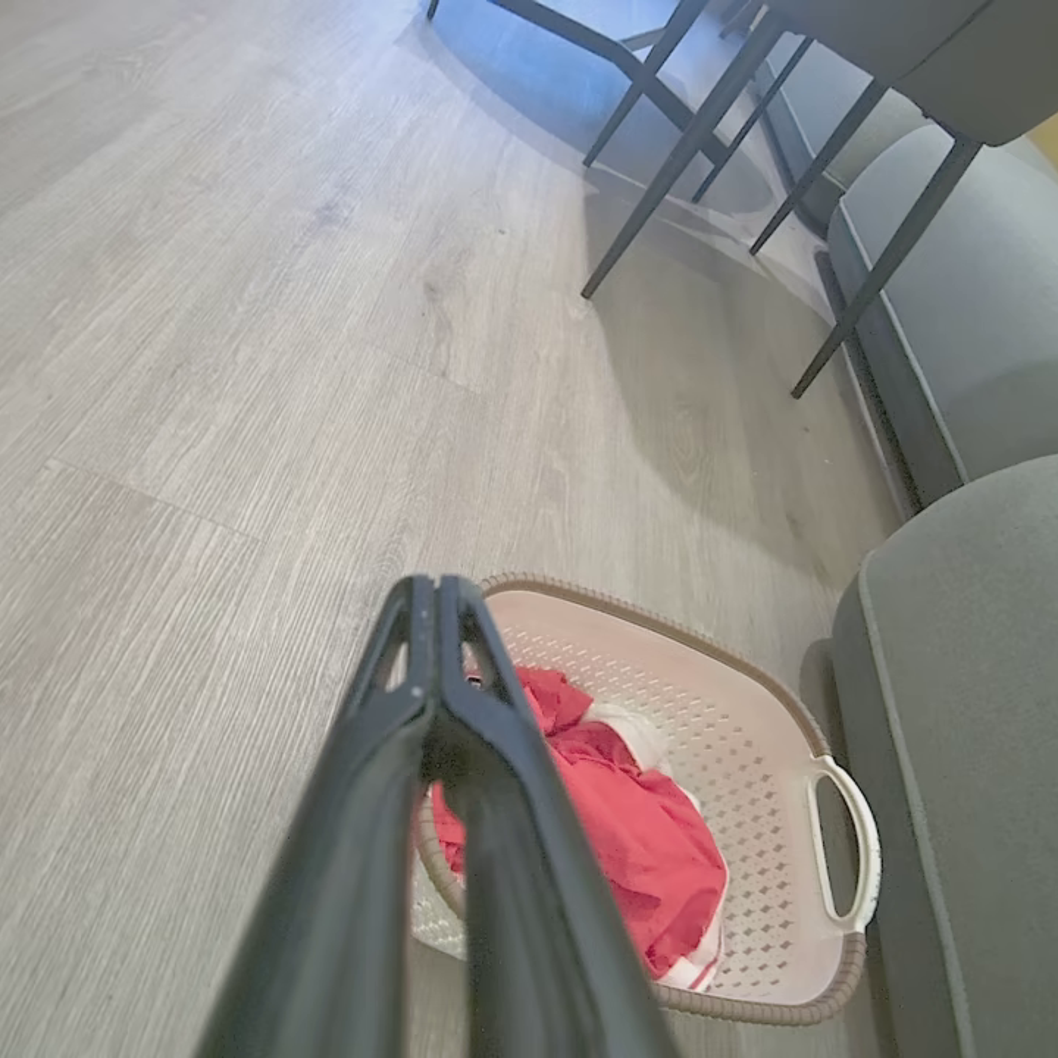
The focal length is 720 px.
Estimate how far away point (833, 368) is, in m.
1.234
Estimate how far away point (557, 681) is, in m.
0.538
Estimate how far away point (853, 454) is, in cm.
106.8
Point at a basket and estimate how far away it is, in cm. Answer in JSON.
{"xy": [747, 751], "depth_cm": 51.8}
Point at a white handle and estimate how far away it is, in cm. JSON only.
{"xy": [851, 920], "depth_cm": 41.3}
